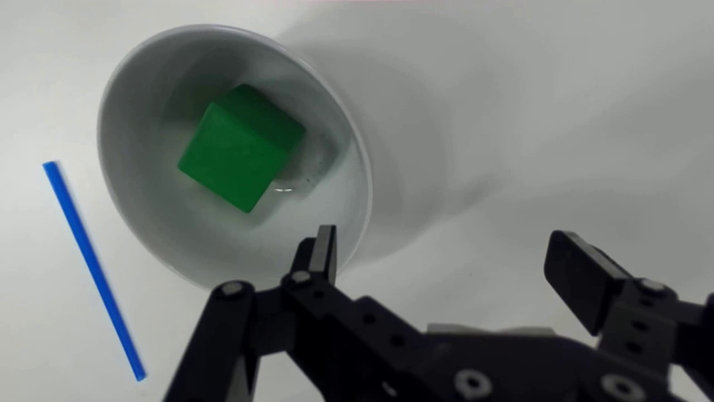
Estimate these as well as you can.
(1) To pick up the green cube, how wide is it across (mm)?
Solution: 53 millimetres
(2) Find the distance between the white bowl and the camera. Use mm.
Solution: 229 millimetres
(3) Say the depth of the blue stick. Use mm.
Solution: 359 millimetres
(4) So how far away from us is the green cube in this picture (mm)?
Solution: 224 millimetres
